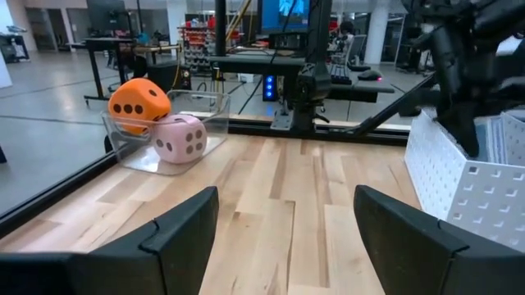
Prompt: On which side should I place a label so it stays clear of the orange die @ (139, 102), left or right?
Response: right

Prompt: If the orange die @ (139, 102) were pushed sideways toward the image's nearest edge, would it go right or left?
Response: left

